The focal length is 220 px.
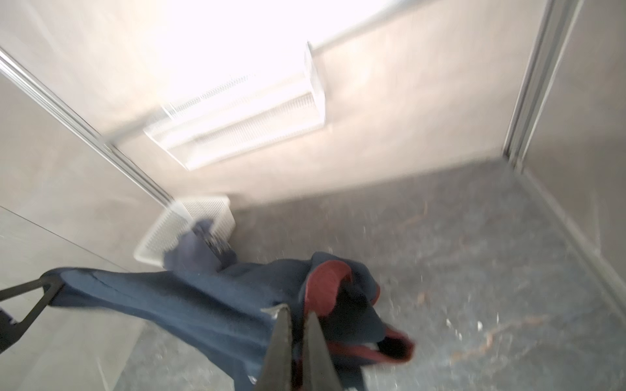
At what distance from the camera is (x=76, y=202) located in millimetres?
676

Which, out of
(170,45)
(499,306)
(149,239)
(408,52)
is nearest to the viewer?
(499,306)

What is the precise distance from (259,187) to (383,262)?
494 mm

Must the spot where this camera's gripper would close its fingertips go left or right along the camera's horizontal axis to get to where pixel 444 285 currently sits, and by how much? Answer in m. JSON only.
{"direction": "right", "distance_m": 0.302}

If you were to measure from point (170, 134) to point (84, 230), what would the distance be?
1.448ft

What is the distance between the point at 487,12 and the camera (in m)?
0.408

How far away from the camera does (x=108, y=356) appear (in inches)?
26.25

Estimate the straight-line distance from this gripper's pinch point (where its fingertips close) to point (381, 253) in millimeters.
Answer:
502

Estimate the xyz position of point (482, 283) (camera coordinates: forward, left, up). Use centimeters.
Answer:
(43.1, -36.0, -16.3)

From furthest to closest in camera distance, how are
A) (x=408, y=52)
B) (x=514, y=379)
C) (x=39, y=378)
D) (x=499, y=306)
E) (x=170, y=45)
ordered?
(x=39, y=378)
(x=170, y=45)
(x=408, y=52)
(x=499, y=306)
(x=514, y=379)

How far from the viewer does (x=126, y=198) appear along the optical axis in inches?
31.74

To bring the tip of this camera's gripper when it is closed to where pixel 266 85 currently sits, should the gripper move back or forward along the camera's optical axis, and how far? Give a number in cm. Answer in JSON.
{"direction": "forward", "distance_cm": 37.4}

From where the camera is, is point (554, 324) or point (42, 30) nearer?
point (554, 324)

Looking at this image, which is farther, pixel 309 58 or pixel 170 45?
pixel 170 45

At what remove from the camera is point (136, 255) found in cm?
78.7

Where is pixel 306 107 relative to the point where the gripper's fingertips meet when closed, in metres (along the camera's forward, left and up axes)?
(0.424, -0.016, 0.246)

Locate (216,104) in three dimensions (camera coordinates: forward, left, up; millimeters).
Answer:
(527, 200, 206)

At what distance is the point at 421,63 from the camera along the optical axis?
0.477 meters

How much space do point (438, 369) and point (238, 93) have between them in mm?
646

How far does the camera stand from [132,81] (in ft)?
1.906

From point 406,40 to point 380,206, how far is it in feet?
1.236

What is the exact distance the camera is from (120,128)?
2.292ft

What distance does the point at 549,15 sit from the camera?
39.7 cm

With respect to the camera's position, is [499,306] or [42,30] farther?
[42,30]

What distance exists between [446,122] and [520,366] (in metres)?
0.483

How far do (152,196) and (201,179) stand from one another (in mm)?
240

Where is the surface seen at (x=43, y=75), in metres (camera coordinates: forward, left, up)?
(0.597, 0.698, 0.309)
